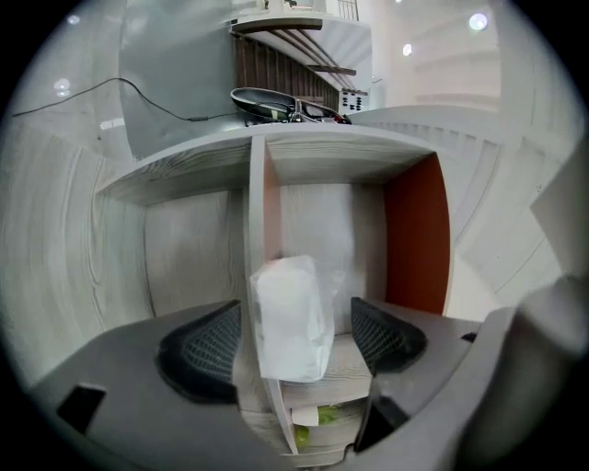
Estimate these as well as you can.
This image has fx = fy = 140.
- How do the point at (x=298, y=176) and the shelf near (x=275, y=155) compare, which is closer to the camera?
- the shelf near (x=275, y=155)
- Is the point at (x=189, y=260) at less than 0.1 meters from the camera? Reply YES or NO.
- NO
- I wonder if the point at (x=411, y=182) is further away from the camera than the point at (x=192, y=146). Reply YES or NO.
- YES
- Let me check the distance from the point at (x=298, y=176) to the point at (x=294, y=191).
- approximately 0.039 meters
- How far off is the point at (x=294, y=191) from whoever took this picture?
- approximately 0.242 meters
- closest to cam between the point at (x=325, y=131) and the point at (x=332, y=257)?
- the point at (x=325, y=131)
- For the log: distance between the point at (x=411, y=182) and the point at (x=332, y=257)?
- approximately 0.178 meters
